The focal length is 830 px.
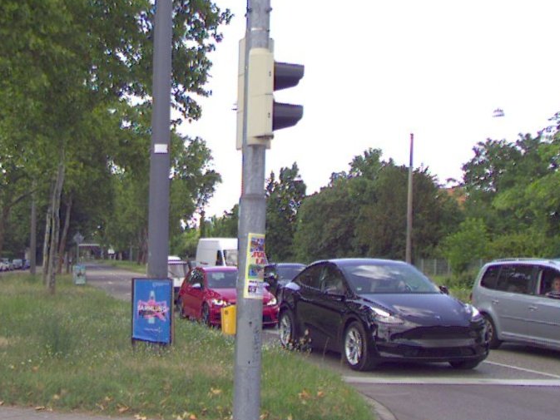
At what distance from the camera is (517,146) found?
3086 inches

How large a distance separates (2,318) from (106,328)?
7.94ft

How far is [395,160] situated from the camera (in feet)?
242

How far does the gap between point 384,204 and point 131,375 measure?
59.5m

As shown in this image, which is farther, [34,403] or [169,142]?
[169,142]

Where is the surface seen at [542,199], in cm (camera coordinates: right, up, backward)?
(1070, 33, -3749)

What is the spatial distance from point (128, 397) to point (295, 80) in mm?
3959

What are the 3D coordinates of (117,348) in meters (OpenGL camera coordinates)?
(-2.56, -2.10, -12.76)

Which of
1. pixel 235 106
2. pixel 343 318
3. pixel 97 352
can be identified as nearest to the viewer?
pixel 97 352

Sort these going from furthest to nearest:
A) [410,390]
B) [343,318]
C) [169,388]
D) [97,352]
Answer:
[343,318]
[97,352]
[410,390]
[169,388]

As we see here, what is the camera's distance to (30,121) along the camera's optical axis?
988 inches

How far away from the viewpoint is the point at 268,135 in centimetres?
583

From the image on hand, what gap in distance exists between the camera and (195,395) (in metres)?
8.54

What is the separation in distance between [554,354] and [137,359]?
24.8 feet

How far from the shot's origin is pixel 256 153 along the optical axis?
5.94 metres

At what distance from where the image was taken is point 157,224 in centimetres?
1190

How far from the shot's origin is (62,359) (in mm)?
10615

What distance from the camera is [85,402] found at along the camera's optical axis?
8206 mm

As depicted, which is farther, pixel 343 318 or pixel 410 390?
pixel 343 318

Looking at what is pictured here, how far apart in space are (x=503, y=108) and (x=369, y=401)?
32473 mm

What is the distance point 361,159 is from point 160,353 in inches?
2678

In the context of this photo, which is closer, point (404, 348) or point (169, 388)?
point (169, 388)

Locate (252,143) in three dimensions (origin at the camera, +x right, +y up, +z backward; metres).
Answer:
(-0.21, 0.45, -5.90)
